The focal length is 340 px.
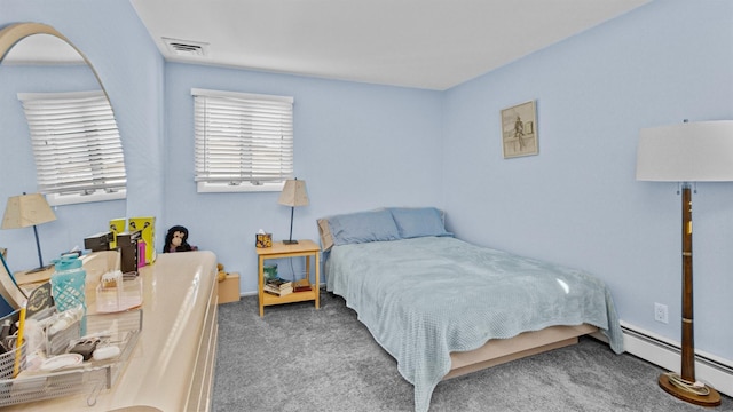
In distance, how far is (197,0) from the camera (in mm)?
2258

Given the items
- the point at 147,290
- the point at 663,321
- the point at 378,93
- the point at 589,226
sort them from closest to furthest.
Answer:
the point at 147,290 < the point at 663,321 < the point at 589,226 < the point at 378,93

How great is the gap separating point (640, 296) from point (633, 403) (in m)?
0.81

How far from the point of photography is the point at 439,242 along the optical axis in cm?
371

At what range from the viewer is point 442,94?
14.7 feet

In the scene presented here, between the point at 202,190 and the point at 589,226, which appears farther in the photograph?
the point at 202,190

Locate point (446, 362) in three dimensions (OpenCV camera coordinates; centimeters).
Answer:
(44, 85, 183)

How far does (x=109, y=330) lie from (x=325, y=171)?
2.99 m

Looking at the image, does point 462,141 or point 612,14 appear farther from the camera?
point 462,141

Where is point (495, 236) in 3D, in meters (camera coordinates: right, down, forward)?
(1.41, 0.33, 3.66)

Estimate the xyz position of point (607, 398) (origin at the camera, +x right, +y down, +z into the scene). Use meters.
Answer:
(1.40, 1.12, 1.95)

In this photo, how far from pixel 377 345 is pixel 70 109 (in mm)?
2308

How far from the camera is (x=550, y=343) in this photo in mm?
2439

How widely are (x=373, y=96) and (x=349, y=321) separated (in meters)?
2.63

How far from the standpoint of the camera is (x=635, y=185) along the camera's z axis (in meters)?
2.40

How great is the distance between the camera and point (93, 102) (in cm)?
145

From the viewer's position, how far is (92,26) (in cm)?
159

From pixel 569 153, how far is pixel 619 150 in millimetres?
393

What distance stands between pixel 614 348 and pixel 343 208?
2.79m

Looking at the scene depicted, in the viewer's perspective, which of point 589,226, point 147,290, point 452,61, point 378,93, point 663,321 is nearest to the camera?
point 147,290

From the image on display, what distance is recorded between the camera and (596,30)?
2639mm

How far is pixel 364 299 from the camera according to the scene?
8.64 ft
